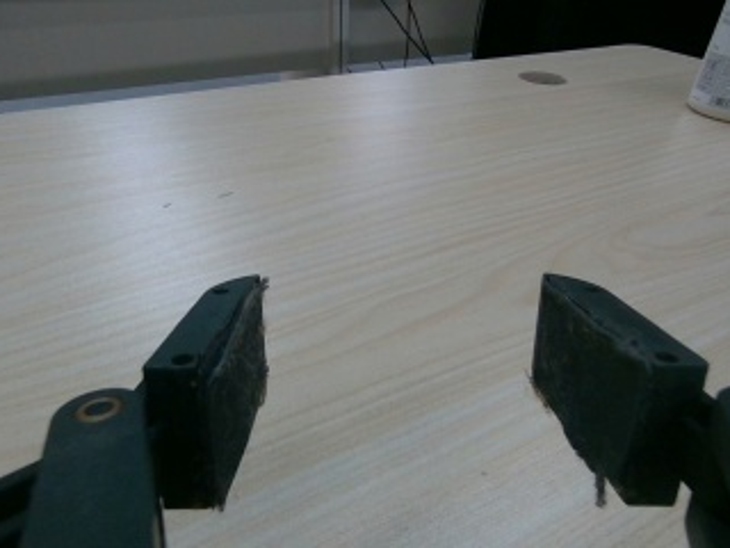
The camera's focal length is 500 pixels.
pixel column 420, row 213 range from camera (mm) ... 276
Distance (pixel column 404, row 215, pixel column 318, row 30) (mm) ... 1489
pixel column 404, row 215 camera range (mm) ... 274
